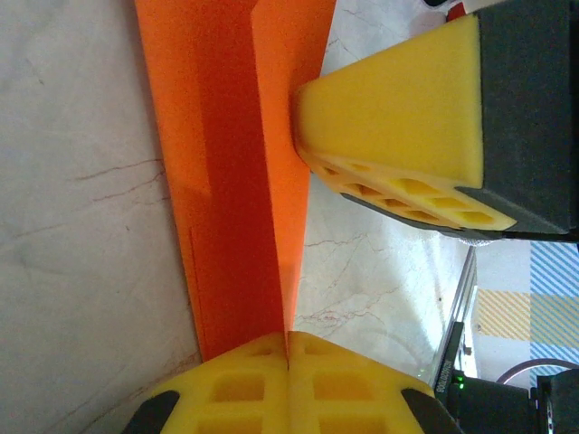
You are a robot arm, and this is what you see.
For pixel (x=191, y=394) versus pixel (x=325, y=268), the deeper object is pixel (x=325, y=268).
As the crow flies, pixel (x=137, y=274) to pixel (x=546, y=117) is 93 mm.
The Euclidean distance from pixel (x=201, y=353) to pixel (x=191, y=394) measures 21 mm.
